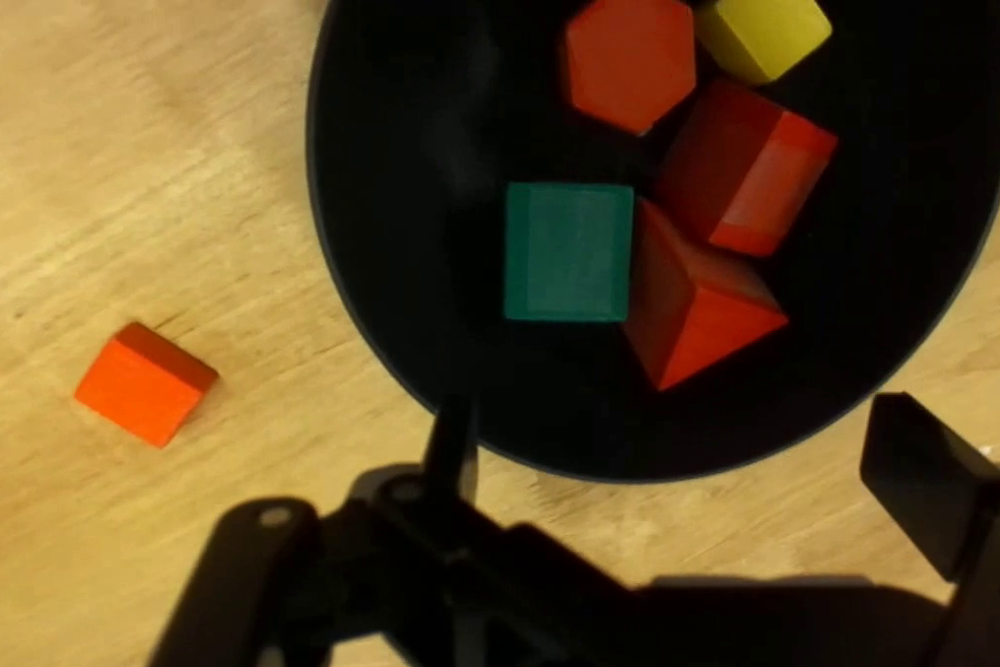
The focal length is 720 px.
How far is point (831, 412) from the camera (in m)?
0.208
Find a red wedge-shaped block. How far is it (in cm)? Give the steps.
Position in the image: (703, 306)
Opposite edges: (638, 203), (723, 358)
Size in pixels = sqrt((723 - 638)^2 + (358 - 203)^2) = 177 px
True size ≈ 5.3 cm
Distance from the camera = focal length * true size / size in pixels = 720 * 5.3 / 177 = 21.6 cm
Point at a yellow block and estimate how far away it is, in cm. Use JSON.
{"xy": [768, 35], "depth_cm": 19.9}
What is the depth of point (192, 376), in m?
0.245
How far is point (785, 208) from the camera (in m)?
0.210
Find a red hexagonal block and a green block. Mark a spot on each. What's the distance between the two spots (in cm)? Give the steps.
Red hexagonal block: pixel (630, 62), depth ≈ 19.4 cm
Green block: pixel (566, 251), depth ≈ 21.1 cm
Offset across the image ≈ 5.1 cm
Depth offset = 21.1 - 19.4 = 1.7 cm
Distance = sqrt(offset across the image^2 + depth offset^2) = sqrt(5.1^2 + 1.7^2) = 5.4 cm
